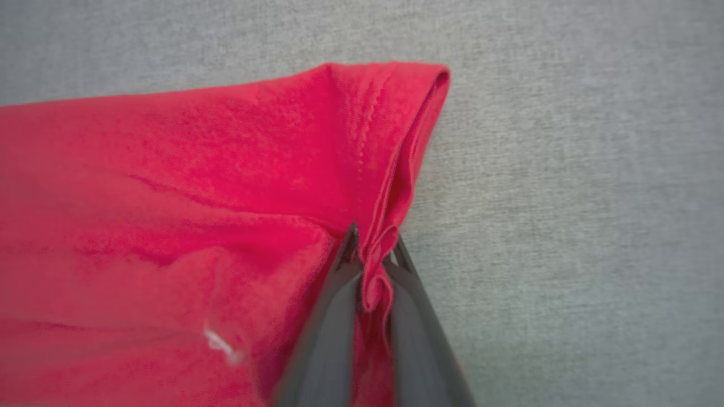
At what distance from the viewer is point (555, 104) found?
102 millimetres

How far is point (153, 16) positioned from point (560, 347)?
216 millimetres

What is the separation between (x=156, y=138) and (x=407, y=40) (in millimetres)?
109

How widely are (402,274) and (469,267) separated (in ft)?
0.124

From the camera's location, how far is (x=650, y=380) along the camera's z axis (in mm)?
96

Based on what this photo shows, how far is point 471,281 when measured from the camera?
10.2 cm

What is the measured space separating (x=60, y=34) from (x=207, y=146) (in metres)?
0.100

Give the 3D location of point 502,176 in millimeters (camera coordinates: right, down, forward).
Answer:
(53, -10, 102)

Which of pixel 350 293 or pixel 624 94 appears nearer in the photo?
pixel 350 293

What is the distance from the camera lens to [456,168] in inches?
4.09

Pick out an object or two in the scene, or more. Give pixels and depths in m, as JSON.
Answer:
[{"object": "garment", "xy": [198, 169], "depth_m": 0.111}]

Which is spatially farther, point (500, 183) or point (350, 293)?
point (500, 183)

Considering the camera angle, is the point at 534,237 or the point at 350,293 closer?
the point at 350,293

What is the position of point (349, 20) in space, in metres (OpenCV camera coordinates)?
(-0.004, -0.074, 0.111)

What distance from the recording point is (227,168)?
110 millimetres

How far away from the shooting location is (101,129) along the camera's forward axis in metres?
0.113

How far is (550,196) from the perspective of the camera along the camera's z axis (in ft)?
0.329

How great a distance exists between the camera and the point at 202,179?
0.111 meters
